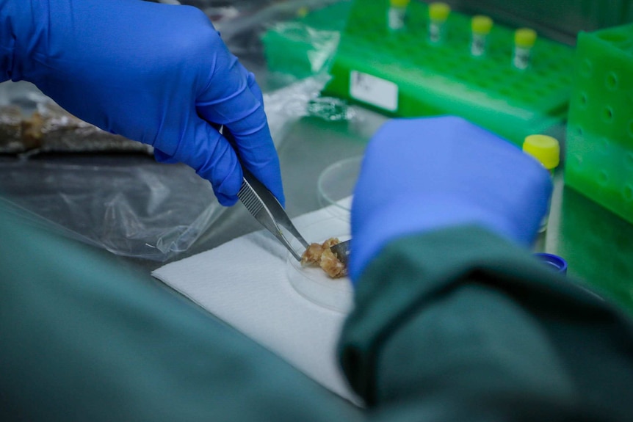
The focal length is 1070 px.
If I'm looking through this camera, how far away is the blue nitrile glove near (x=443, y=186)?
A) 481 mm B) 674 mm
A)
Figure out the length of the brown specimen on tray.
28 mm
